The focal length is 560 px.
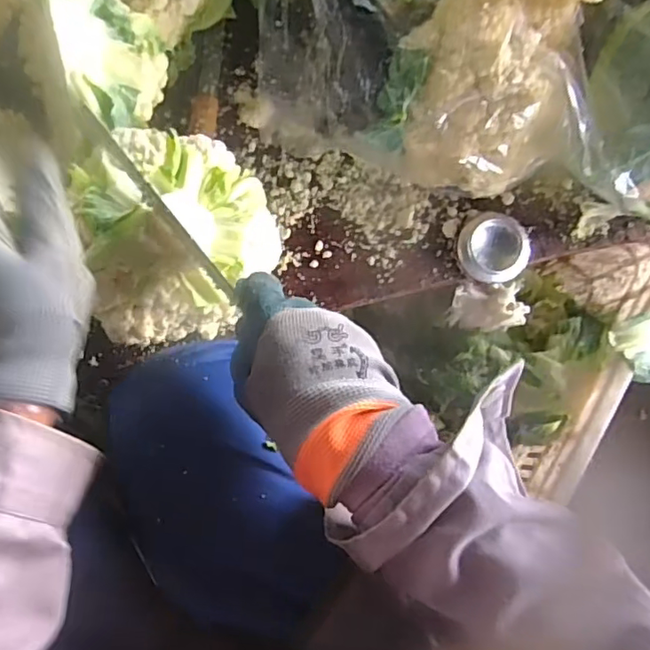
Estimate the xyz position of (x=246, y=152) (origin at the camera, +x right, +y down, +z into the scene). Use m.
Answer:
(-0.079, -0.158, 0.548)

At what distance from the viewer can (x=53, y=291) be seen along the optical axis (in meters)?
0.268

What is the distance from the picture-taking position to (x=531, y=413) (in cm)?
60.5

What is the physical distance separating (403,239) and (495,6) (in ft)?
0.589

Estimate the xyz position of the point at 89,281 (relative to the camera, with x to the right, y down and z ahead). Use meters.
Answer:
(-0.125, -0.022, 0.284)

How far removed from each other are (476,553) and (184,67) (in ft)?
1.574

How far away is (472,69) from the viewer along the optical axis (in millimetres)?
466

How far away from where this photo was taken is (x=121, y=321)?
418 mm

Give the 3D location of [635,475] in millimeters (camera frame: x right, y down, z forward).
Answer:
(460, 235, 894)

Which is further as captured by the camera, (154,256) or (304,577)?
(154,256)

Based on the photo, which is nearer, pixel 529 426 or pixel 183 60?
pixel 183 60

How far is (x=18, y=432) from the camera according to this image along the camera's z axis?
259 millimetres

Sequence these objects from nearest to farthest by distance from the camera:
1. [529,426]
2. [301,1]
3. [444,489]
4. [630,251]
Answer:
1. [444,489]
2. [301,1]
3. [529,426]
4. [630,251]

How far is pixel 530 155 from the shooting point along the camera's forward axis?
1.667 feet

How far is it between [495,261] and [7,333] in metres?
0.426

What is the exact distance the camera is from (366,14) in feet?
1.549

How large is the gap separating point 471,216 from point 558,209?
8.5 centimetres

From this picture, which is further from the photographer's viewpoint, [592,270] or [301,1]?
[592,270]

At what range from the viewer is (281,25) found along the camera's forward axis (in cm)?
49.3

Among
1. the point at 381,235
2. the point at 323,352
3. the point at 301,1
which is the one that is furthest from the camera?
the point at 381,235

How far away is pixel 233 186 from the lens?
43.2cm

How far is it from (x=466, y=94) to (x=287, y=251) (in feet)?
0.604

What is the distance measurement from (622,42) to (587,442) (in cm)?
33.3
